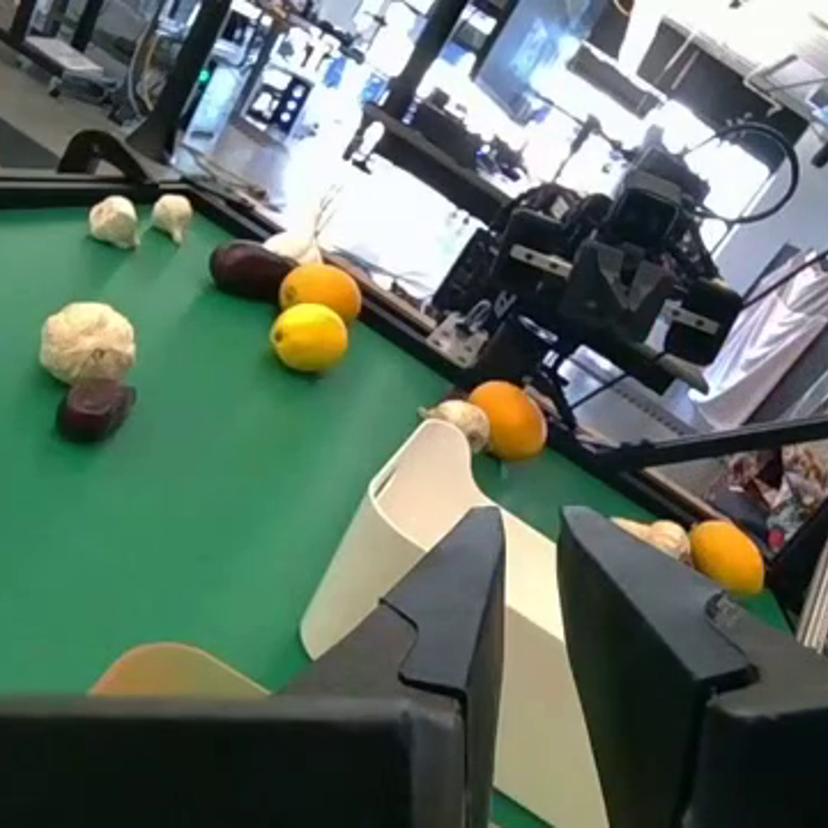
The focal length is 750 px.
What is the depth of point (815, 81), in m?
4.147
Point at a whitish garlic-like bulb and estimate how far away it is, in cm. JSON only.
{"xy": [113, 215], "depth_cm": 55.0}
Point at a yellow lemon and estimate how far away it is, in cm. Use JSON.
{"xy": [307, 334], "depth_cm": 54.7}
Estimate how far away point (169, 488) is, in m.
0.363
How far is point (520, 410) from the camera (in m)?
0.634
